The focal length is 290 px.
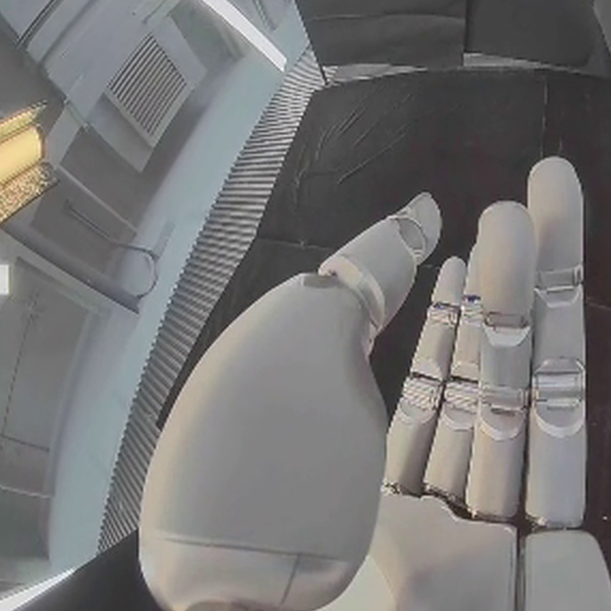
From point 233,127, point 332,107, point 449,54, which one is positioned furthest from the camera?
point 233,127

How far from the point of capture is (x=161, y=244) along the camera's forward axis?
204.4cm

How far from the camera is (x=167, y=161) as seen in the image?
7.703 ft

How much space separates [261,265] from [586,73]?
144.6 centimetres

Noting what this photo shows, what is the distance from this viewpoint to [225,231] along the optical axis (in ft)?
5.22

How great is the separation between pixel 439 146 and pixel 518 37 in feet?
1.53

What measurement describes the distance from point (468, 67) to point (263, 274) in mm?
1099

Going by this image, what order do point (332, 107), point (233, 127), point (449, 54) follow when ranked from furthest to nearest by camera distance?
point (233, 127) > point (332, 107) > point (449, 54)

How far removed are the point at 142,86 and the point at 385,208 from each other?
2373 mm

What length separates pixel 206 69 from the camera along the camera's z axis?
2376 mm

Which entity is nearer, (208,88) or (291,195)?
(291,195)

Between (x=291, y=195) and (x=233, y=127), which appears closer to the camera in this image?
(x=291, y=195)

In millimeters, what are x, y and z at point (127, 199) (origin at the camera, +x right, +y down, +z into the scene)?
(-1606, -747, 2353)

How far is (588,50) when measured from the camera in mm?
535

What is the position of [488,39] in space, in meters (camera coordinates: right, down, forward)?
(0.633, -0.823, 0.788)

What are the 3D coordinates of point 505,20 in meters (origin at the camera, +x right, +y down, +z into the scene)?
(0.640, -0.823, 0.680)

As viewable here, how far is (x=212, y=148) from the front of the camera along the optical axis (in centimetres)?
199.9

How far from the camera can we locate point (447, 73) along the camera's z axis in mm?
969

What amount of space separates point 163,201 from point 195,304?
3.445ft

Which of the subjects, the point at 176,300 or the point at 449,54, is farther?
the point at 176,300

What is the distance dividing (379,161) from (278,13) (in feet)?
5.96

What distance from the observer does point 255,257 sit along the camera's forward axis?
4.285 ft

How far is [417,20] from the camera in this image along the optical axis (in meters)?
0.89
